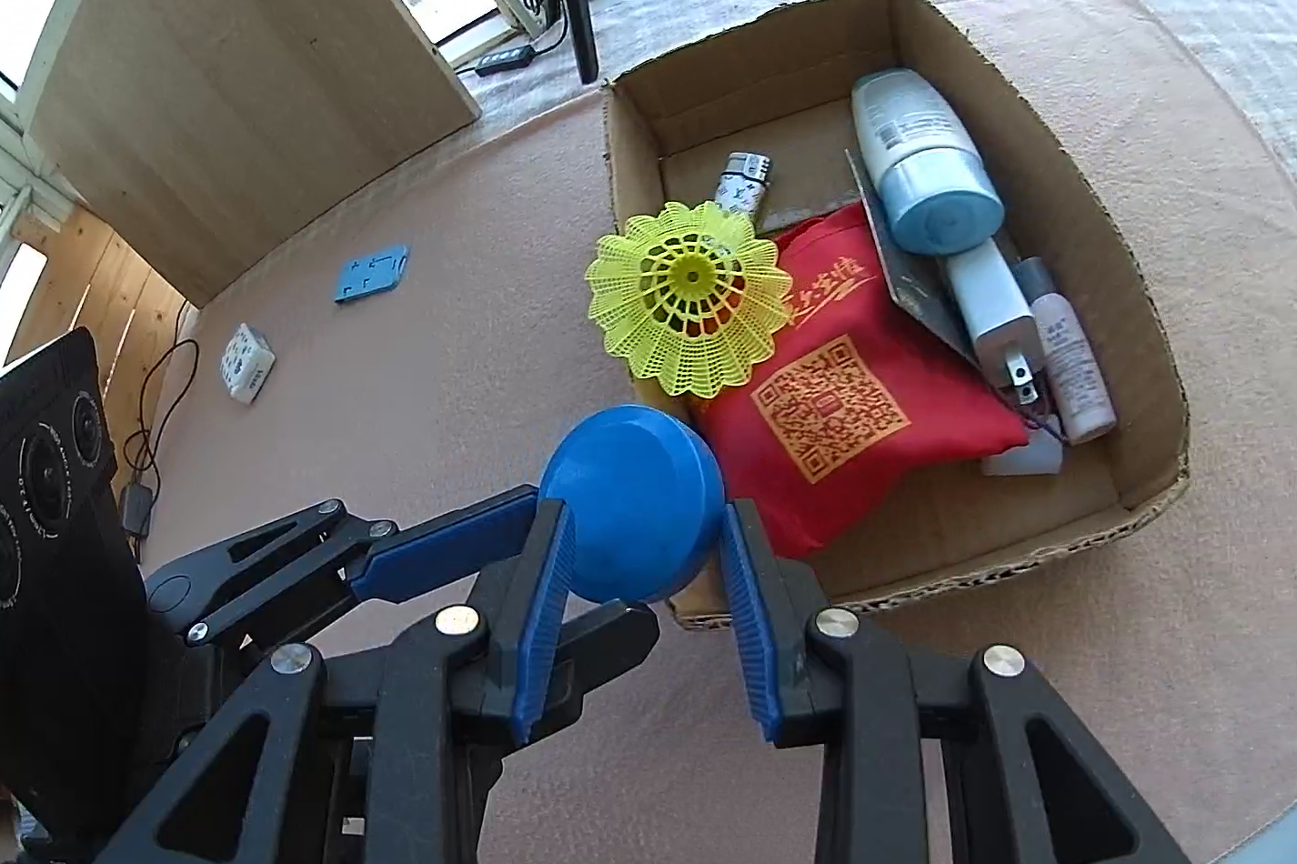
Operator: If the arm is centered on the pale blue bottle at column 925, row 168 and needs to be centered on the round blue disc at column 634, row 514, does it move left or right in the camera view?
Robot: Left
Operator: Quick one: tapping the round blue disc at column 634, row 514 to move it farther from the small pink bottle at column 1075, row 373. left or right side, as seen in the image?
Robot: Right
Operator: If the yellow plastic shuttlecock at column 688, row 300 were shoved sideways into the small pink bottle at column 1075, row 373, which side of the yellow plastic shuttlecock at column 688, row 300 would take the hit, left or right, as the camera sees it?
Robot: Right
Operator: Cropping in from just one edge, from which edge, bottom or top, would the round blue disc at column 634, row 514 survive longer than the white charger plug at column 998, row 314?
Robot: Top
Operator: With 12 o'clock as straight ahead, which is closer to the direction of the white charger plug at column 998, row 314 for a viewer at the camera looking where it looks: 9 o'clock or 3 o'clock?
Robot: 3 o'clock
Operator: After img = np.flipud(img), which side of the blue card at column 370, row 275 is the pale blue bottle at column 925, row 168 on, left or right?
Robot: Right
